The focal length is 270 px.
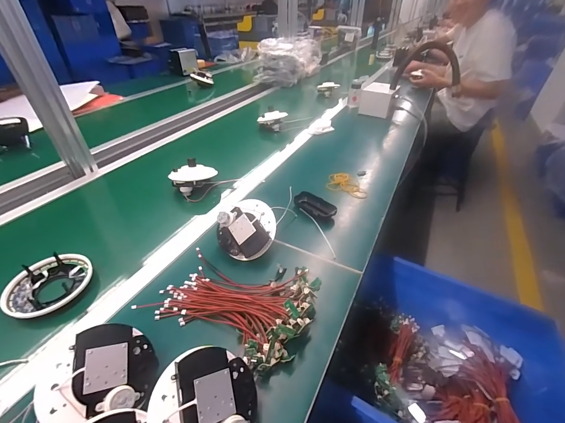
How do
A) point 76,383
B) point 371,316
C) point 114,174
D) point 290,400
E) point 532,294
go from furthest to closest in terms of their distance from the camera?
point 532,294
point 114,174
point 371,316
point 290,400
point 76,383

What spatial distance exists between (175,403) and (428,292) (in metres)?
0.718

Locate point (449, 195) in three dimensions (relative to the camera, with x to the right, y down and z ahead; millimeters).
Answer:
(1082, -102, 1783)

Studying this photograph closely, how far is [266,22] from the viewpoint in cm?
224.8

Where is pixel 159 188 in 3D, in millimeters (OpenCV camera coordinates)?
(-484, -89, 1084)

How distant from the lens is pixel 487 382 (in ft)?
2.068

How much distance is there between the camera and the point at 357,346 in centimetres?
69.7

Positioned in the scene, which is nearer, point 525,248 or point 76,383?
point 76,383

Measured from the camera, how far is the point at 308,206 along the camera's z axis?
2.275 ft

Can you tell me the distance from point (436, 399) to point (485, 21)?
154.5cm

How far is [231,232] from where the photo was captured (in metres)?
0.544

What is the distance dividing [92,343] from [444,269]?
160.8 cm

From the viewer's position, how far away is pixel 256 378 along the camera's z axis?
1.283 feet

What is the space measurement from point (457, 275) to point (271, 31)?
225.5 centimetres

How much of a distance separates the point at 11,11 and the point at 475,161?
7.921 ft

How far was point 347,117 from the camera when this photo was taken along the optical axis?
3.796 ft

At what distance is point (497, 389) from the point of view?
2.012 feet

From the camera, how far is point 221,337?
43.8 cm

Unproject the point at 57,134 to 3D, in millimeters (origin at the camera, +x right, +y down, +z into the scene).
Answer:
(-620, -213, 757)

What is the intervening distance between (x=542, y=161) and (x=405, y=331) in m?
2.218

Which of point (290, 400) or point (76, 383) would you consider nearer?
point (76, 383)

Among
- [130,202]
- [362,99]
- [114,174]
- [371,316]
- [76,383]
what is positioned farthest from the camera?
[362,99]

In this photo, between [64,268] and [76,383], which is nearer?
[76,383]
